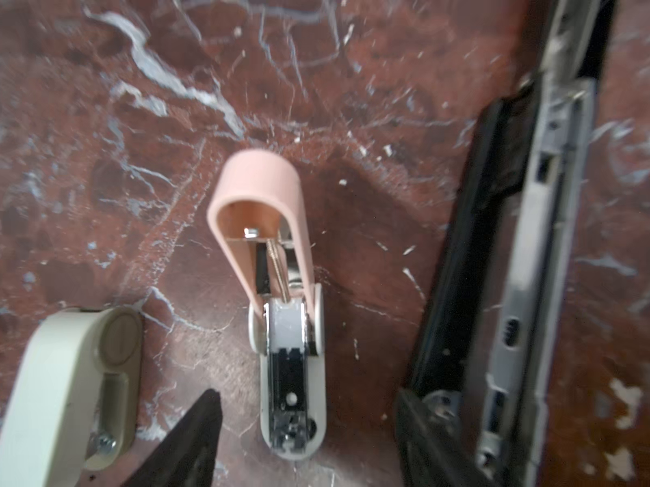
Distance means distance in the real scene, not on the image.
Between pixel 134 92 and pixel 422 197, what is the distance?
161 millimetres

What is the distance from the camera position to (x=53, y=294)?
0.13 m

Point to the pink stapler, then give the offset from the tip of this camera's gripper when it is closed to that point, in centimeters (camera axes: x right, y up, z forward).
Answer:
(291, 371), offset (-0.5, 0.4, 1.3)

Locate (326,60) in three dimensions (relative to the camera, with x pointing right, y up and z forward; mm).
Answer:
(0, 88, 142)

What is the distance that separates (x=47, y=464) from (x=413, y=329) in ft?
0.47

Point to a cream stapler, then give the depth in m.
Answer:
(64, 380), 0.095 m

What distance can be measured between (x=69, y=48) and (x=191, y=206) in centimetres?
12.2

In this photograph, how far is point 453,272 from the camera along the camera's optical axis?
4.64 inches

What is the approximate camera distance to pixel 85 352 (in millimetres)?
100

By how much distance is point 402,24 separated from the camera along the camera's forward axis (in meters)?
0.14

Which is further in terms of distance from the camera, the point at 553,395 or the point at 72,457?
the point at 553,395

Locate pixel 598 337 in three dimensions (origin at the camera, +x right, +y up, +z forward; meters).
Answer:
(0.110, -0.036, 0.120)

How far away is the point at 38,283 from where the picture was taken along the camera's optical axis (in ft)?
0.43

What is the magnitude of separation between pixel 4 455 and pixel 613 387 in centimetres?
22.9

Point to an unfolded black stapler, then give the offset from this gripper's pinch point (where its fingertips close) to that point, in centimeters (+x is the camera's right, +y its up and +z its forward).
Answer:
(515, 295), offset (7.0, 3.5, 0.1)

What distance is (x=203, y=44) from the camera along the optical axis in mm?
146

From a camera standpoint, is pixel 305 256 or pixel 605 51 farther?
pixel 605 51

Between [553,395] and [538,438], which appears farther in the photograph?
[553,395]

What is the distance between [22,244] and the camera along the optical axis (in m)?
0.14

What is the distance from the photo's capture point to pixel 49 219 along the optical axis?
13.6cm
